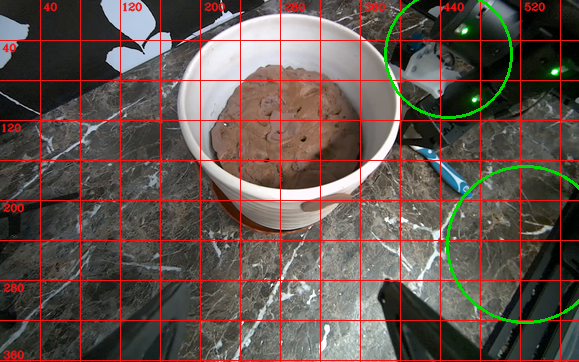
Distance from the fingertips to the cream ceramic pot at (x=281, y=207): 65 mm.
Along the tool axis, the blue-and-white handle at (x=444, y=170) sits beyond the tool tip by 237 mm.
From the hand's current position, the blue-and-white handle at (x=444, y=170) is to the right.
